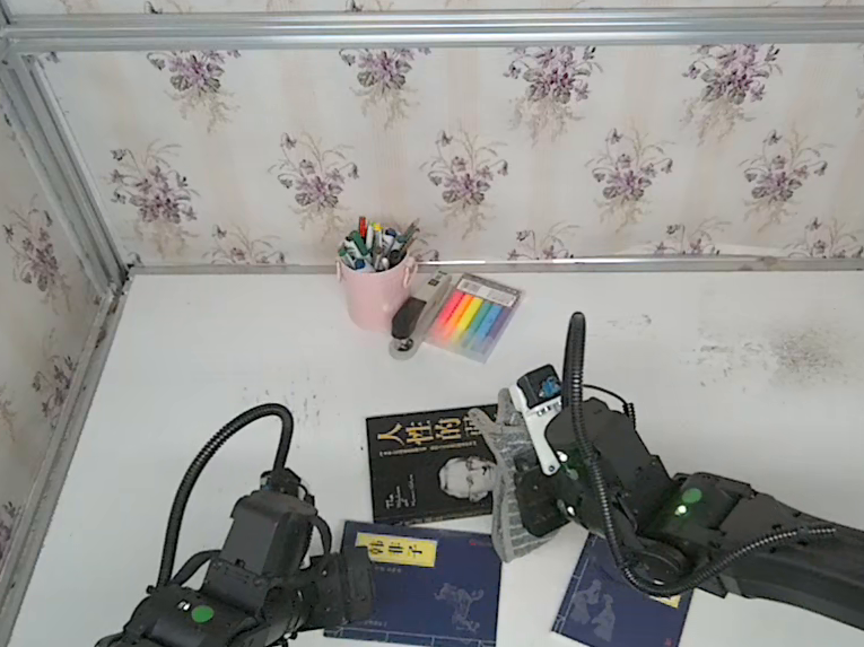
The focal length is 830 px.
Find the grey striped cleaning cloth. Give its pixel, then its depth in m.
(502, 431), 0.836 m
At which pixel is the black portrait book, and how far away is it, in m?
(422, 464), 1.008 m
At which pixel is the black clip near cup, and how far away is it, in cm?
(406, 318), 111.8 cm
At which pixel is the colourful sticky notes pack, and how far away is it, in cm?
(470, 322), 115.8 cm
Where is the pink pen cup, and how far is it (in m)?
(369, 296), 1.126 m
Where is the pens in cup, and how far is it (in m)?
(375, 246), 1.124 m
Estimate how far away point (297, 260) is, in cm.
126.3
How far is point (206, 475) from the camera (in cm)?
62.8
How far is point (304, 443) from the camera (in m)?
1.043
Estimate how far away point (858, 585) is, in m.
0.511
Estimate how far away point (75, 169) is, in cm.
111.7
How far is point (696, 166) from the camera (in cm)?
117.9
